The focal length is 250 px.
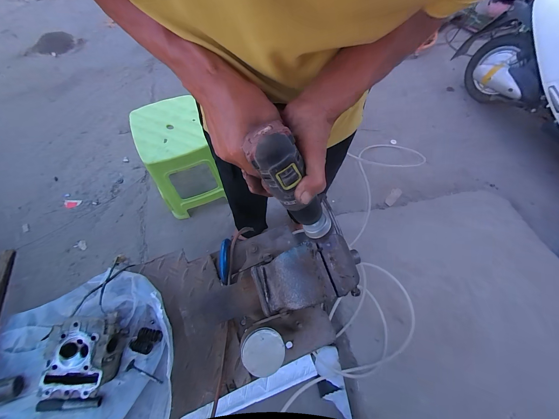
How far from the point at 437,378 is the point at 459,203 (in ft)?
2.96

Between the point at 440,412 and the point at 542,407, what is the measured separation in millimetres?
359

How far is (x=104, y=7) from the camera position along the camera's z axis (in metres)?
0.30

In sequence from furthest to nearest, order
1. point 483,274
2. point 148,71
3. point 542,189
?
point 148,71, point 542,189, point 483,274

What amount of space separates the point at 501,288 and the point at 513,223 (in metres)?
0.40

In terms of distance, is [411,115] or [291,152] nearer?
[291,152]

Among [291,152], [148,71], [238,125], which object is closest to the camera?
[291,152]

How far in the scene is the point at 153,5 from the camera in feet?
0.77

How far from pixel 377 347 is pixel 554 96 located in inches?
58.81

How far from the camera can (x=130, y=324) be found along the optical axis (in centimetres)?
49.0

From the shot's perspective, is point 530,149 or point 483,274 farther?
point 530,149

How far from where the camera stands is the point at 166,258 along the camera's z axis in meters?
0.55

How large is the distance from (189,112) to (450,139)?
1.50m

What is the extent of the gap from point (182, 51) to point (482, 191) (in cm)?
167.5

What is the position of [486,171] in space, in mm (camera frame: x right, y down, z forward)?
(1199, -218, 1437)

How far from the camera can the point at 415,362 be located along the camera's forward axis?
0.92 metres

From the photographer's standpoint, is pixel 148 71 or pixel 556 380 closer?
pixel 556 380

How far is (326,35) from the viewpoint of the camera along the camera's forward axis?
23.7cm

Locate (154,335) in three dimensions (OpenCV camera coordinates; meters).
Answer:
(-0.246, 0.247, 0.489)

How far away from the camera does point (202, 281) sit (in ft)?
1.79

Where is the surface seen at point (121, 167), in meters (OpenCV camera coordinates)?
(-0.877, -0.234, 1.377)

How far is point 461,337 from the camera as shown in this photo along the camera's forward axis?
3.182 feet

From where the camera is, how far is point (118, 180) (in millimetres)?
1336
